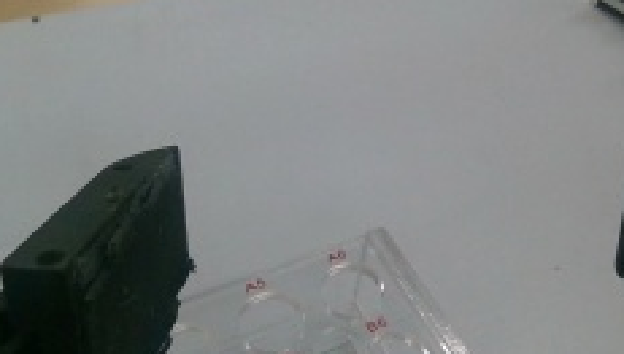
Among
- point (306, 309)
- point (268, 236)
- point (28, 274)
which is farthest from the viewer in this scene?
point (268, 236)

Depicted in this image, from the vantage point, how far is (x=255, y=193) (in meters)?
0.28

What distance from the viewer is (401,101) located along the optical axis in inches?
12.95

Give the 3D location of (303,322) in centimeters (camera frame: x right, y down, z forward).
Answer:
(-0.2, 3.9, 15.6)

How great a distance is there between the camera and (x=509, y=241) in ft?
0.87

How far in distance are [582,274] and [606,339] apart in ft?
0.10

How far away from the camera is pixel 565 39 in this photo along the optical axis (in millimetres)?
381

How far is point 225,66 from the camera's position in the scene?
13.53 inches

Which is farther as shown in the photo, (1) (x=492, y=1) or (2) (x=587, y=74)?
(1) (x=492, y=1)

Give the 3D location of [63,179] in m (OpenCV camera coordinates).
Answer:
(-0.115, 0.001, 0.278)

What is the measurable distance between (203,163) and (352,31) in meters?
0.14

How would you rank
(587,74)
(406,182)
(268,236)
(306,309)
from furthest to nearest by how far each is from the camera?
(587,74) → (406,182) → (268,236) → (306,309)

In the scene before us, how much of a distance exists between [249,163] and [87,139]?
8.2 centimetres

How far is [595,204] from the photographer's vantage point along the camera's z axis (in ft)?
0.93

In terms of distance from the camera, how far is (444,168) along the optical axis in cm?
29.5

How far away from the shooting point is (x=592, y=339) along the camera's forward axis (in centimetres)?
23.3

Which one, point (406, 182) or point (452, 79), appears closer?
point (406, 182)

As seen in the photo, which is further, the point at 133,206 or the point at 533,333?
the point at 533,333

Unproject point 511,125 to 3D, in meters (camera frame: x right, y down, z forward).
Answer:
(0.111, -0.029, 0.320)

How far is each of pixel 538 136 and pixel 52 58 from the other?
0.906ft

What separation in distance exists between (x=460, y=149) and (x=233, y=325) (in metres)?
0.19

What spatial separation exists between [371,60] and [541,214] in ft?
0.46

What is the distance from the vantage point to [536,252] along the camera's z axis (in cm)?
26.2
